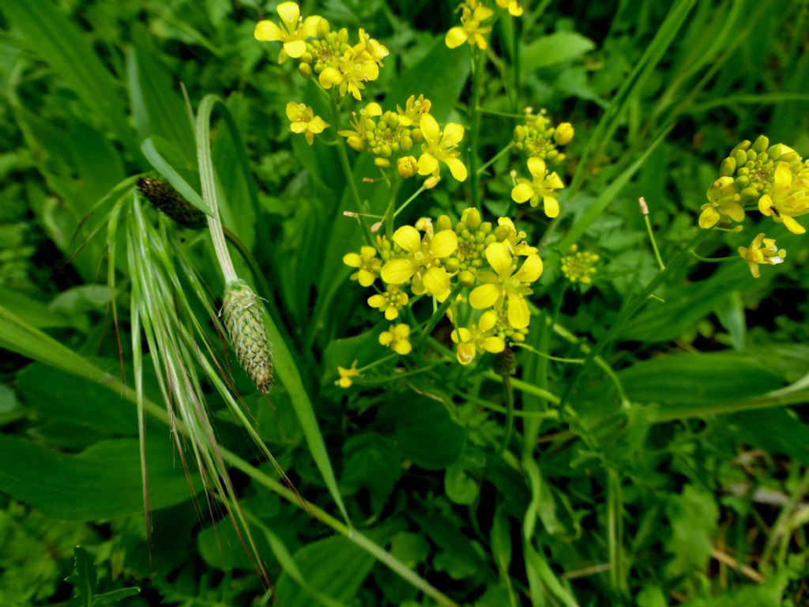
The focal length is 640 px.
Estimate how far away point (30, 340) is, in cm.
15.0
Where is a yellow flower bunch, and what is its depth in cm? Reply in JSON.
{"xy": [458, 274], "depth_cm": 13.9}
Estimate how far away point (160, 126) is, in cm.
24.0
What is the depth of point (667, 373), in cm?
23.2
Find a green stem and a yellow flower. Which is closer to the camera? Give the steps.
Green stem: at (631, 312), depth ≈ 15.8 cm
Yellow flower: at (506, 283), depth ≈ 13.7 cm
Comparison: 13.7 < 15.8
Closer to the camera: yellow flower
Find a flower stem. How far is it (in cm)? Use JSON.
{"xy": [475, 127], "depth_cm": 17.6}
